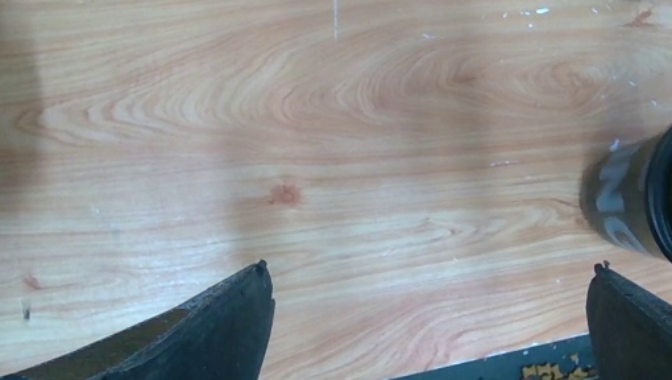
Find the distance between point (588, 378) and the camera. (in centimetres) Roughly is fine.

Close to 37 centimetres.

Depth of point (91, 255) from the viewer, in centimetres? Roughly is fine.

I'd estimate 32 centimetres.

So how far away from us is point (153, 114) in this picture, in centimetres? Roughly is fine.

Looks like 32 centimetres.

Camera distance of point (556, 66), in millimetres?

Somewhere near 351 millimetres.

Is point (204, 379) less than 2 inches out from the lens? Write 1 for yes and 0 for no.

0

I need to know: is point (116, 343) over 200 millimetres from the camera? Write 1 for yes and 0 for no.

0

